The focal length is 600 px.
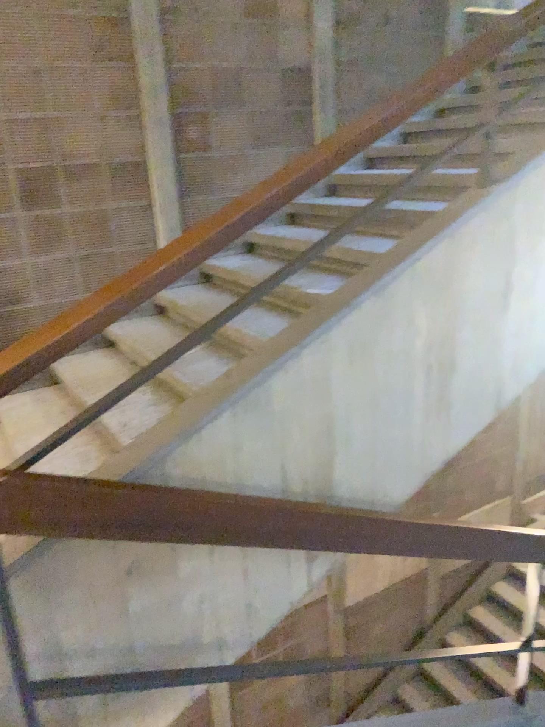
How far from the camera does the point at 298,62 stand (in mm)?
3928

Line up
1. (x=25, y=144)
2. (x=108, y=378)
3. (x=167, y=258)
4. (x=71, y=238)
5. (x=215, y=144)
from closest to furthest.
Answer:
(x=167, y=258)
(x=108, y=378)
(x=25, y=144)
(x=71, y=238)
(x=215, y=144)

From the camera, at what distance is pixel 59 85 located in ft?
10.7

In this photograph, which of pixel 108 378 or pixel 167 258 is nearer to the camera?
pixel 167 258

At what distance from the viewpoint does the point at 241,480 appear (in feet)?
5.53

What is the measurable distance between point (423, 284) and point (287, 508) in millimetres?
783

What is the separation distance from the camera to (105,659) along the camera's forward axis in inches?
62.6

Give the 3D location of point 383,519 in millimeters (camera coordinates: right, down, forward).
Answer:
(330, 484, 1778)

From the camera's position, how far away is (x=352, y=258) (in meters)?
2.72

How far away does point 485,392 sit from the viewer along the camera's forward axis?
82.8 inches

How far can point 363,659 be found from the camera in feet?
6.07

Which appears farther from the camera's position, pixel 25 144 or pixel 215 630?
pixel 25 144

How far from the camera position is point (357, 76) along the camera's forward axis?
4.23 meters

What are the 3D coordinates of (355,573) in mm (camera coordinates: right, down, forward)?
(282, 736, 2035)

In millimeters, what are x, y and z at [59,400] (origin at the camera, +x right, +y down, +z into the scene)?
(-1119, 237, 3188)

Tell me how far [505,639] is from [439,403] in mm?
1056

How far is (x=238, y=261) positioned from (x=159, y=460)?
91.6 inches

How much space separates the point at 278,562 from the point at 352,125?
1275mm

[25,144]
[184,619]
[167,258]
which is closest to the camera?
[167,258]

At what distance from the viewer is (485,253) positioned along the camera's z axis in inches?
74.4

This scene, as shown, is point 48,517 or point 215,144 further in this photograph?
point 215,144

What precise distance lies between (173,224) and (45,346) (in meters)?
2.59

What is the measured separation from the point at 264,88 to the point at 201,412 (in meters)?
2.96
